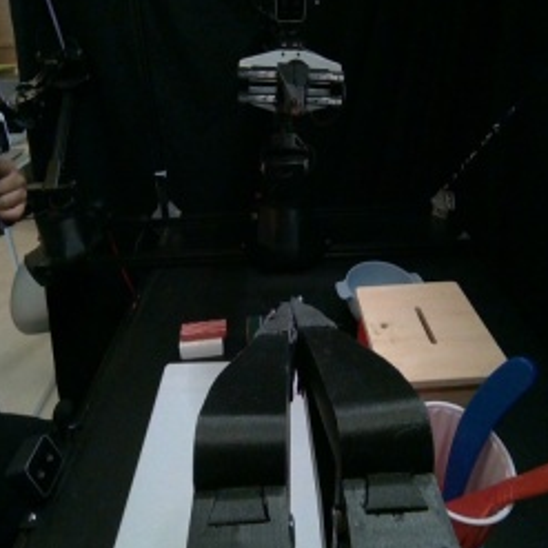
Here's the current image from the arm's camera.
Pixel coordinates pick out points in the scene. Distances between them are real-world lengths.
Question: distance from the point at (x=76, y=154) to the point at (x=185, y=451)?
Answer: 68.7 cm

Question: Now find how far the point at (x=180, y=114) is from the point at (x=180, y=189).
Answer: 14.7 cm

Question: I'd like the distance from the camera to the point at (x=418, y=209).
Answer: 95.1 cm

